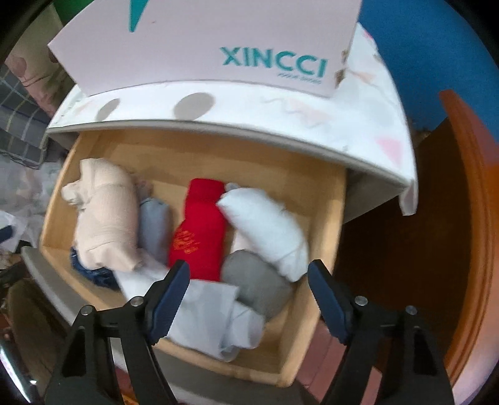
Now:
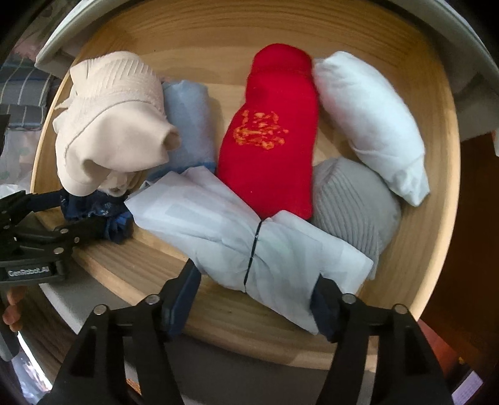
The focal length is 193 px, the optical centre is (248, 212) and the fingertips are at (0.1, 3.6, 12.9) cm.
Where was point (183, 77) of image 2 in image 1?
[155, 178]
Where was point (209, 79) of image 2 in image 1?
[172, 181]
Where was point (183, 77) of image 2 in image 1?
[155, 177]
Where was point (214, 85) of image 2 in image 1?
[175, 186]
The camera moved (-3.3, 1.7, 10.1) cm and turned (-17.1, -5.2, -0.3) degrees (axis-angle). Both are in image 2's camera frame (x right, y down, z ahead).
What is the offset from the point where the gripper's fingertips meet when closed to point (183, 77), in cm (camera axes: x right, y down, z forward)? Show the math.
Same point in image 1: (155, 178)
Lens distortion: too large to triangulate
Depth by eye ~ 19.8 cm
Right of the camera ~ -8.6 cm
Down from the camera ~ -17.9 cm
Offset = (right, down, depth) - fingertips = (-8.6, -17.9, 19.8) - (0.1, 3.6, 12.9) = (-8.7, -21.5, 6.9) cm
Between the fingers? no
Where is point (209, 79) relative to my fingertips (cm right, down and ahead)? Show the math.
Same point in image 1: (172, 181)
Lens distortion: too large to triangulate
Depth by eye ~ 19.4 cm
Right of the camera ~ -4.8 cm
Down from the camera ~ -16.5 cm
Offset = (right, down, depth) - fingertips = (-4.8, -16.5, 19.4) - (0.1, 3.6, 12.9) = (-4.9, -20.1, 6.5) cm
Between the fingers? no
